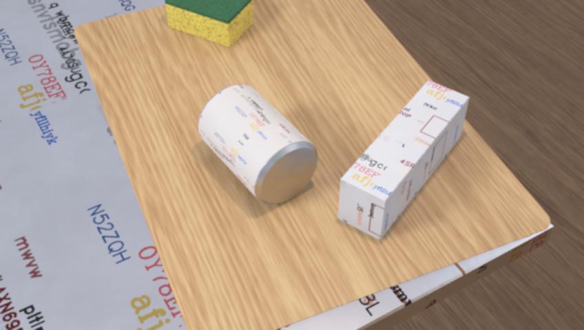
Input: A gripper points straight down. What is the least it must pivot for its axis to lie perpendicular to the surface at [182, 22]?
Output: About 90 deg
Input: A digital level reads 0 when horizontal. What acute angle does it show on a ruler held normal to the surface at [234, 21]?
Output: About 1 deg
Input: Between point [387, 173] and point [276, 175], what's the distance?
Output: About 4.0 inches
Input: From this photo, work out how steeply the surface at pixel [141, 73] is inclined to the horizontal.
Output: About 0 deg
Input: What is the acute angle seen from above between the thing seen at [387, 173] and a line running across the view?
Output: About 55 deg
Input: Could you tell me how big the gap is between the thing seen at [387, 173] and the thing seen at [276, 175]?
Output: About 1.6 inches
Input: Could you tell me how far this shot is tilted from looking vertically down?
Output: About 43 deg
